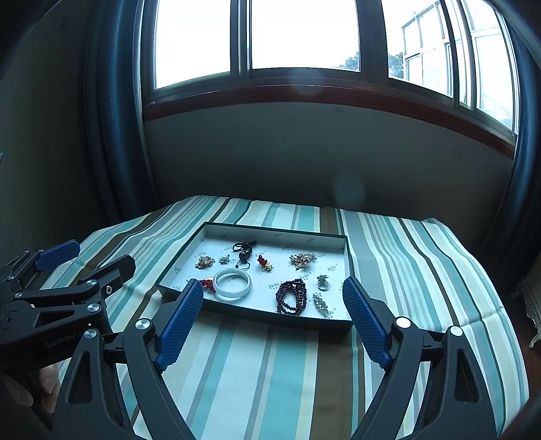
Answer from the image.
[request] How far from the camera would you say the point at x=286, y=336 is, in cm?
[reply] 27 centimetres
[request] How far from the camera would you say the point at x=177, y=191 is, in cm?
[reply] 99 centimetres
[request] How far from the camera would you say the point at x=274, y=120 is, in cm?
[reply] 73 centimetres
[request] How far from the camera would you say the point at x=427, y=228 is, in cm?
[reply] 53 centimetres
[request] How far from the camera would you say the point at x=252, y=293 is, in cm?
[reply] 35 centimetres
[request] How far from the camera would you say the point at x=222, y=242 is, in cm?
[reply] 47 centimetres
